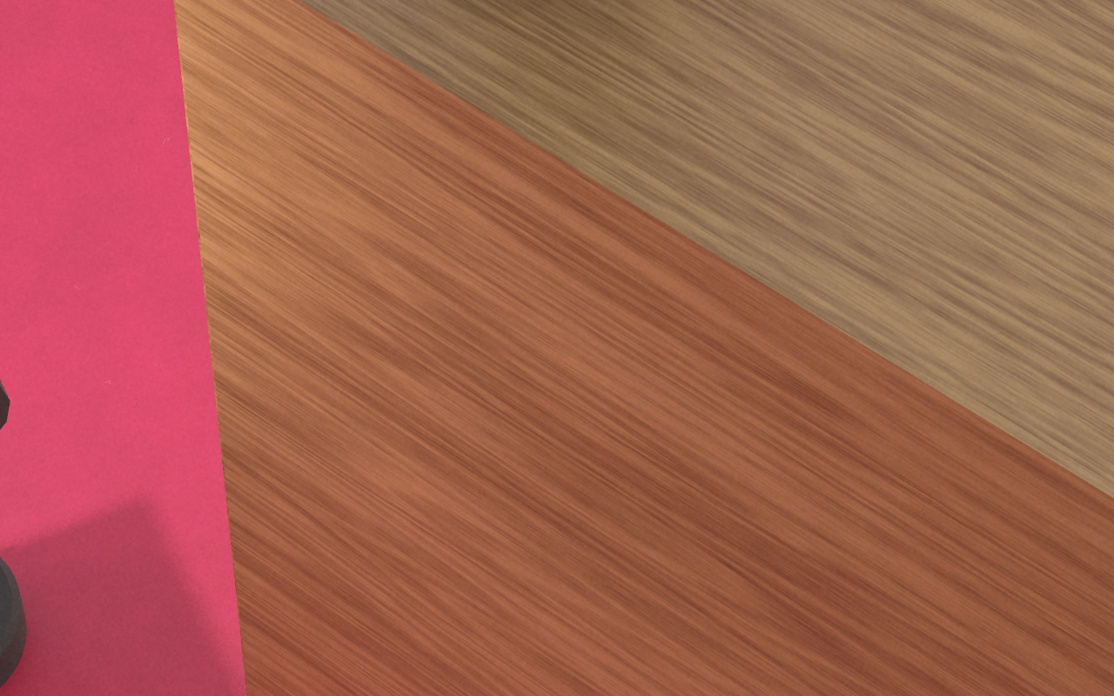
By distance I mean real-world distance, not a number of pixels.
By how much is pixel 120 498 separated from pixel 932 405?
75.8cm

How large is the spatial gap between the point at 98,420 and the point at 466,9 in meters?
0.684

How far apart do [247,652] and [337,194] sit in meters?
0.433

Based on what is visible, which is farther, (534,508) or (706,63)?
(534,508)

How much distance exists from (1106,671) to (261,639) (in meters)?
0.552

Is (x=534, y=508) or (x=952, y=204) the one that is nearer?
(x=952, y=204)

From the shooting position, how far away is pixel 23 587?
1513 mm

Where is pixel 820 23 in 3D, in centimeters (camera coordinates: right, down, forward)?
(8.6, -10.7, 94.5)

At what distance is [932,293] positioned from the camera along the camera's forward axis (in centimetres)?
88.7

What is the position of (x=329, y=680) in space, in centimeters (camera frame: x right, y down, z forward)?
(-10.7, 15.6, 135.1)

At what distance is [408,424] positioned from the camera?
1110 mm

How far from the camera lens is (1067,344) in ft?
2.883

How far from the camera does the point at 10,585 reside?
1.474 meters

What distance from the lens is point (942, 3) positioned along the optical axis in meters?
0.952

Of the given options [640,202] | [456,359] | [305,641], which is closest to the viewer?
[640,202]

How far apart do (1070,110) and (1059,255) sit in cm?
5.8

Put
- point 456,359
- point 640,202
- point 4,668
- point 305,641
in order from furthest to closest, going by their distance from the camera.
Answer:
1. point 4,668
2. point 305,641
3. point 456,359
4. point 640,202

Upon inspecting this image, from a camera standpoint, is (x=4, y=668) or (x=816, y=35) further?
(x=4, y=668)

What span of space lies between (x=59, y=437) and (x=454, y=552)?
462 millimetres

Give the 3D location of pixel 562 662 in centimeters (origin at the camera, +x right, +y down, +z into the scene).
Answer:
(0.2, 12.8, 117.3)

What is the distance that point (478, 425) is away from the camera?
107.3 centimetres

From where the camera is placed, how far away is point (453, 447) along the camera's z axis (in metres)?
1.099

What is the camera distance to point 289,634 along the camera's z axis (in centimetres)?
134.2
